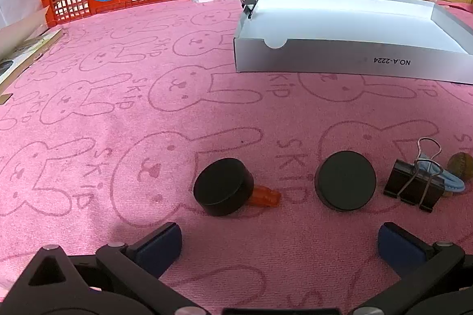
1. Seen from the camera, which direction should I sweep my arm to get from the black binder clip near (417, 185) over to the matte black cylindrical cap near (345, 180): right or left?
Left
2. Is the black binder clip's pixel column index in the image higher than the matte black cylindrical cap near (345, 180)'s?
Yes
